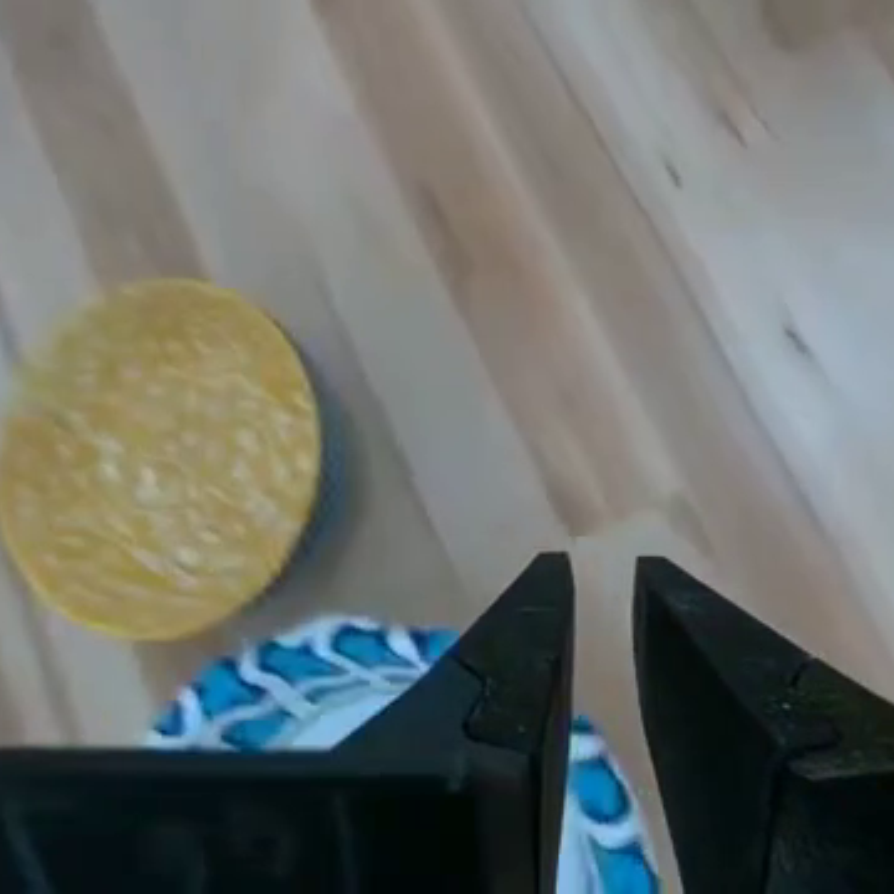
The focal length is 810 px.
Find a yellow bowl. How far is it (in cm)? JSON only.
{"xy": [157, 450], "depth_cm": 29.8}
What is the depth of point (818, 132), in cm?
29.2
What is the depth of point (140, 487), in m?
0.295
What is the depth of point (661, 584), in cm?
9.4
